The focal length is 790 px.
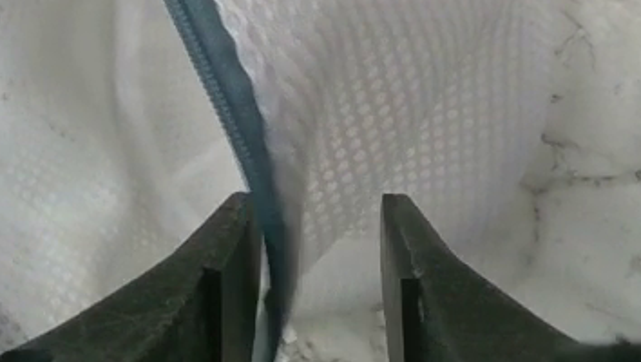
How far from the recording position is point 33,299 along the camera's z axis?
0.199 m

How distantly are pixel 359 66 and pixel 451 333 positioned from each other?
0.075 metres

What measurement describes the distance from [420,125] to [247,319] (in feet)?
0.213

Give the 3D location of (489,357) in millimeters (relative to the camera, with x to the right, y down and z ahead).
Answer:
(16, 16, 74)

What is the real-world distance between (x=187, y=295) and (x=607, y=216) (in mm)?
163

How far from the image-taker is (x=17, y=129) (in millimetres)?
196

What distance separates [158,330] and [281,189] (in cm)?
5.4

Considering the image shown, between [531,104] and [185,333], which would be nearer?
[185,333]

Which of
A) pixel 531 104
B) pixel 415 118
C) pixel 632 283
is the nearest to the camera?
pixel 415 118

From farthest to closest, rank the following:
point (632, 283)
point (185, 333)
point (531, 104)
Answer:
point (632, 283) → point (531, 104) → point (185, 333)

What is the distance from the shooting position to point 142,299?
0.095m

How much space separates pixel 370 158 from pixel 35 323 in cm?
9.9

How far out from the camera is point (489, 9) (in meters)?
0.167

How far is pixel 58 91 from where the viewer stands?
0.201 metres

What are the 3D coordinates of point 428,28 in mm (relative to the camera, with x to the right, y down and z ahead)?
(22, -31, 155)

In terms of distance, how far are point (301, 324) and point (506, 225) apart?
3.13 inches

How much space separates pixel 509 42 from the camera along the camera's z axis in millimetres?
176

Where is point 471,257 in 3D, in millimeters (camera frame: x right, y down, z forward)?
(47, 23, 242)

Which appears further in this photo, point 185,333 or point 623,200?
point 623,200

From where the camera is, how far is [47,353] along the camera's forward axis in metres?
0.077

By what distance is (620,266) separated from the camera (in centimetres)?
22.3

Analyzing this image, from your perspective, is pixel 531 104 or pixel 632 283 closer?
pixel 531 104

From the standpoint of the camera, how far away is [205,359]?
0.089 meters
